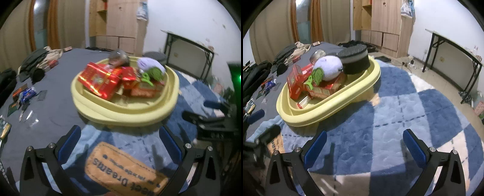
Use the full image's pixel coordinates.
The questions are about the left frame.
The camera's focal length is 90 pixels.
**Can you estimate how far the blue checked plush rug at <194, 96> is from the point at <180, 90> (cm)? Digits only.**
6

**Can you tell me whether the point at <81, 102> or the shiny metal can at <119, 56> is closer to the camera?**
point at <81, 102>

**For this image, determine the depth of the point at <129, 126>. I need it in cm. Digits only.**
16

